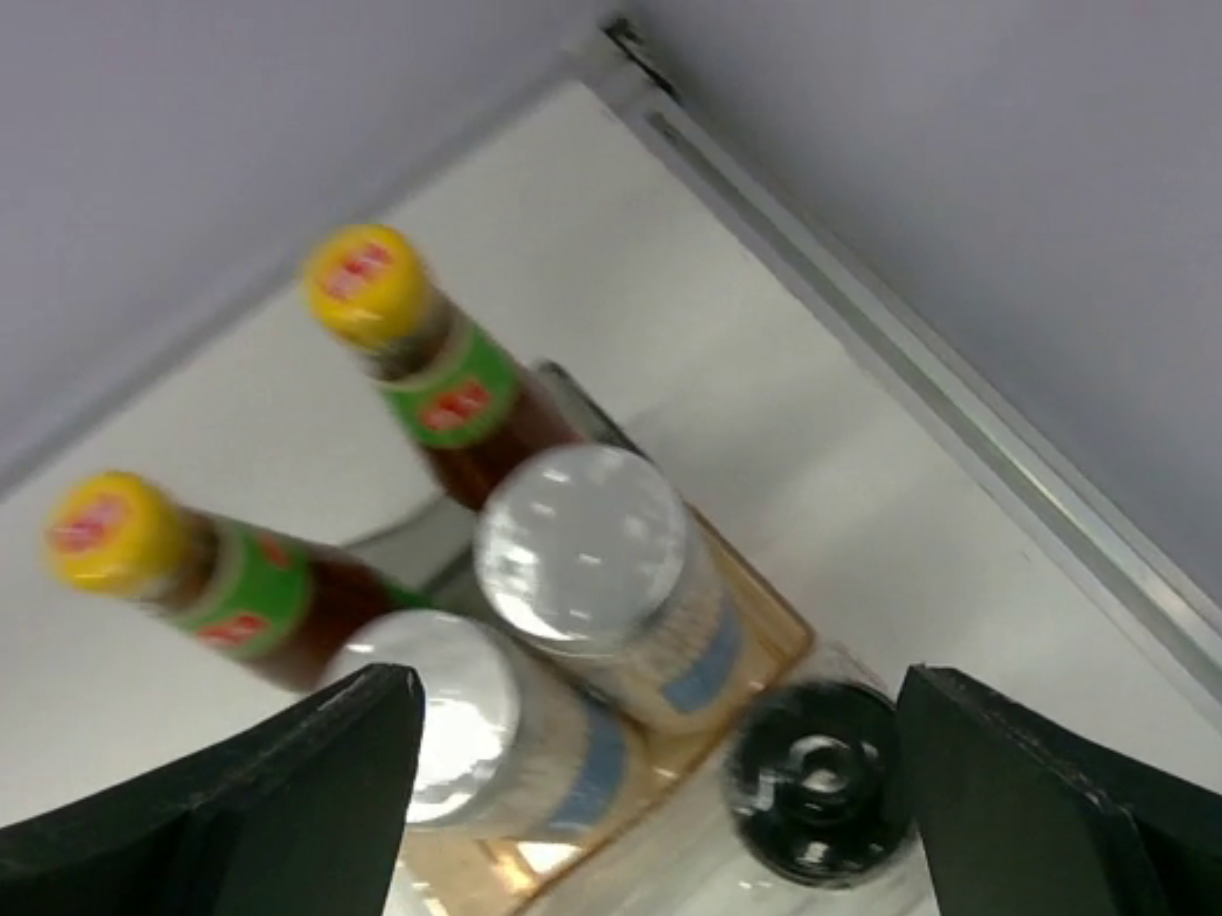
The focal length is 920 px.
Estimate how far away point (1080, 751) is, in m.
0.101
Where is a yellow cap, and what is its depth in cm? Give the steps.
Position in the image: (115, 536)
Opposite edges: (70, 582), (161, 491)
Size in the image = √((161 − 70)² + (582 − 491)²) = 129 px
Real size ≈ 3.1 cm
Distance from the camera = focal length × real size ÷ size in the image = 920 × 3.1 ÷ 129 = 22.1 cm
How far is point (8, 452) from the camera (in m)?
0.517
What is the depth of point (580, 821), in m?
0.304
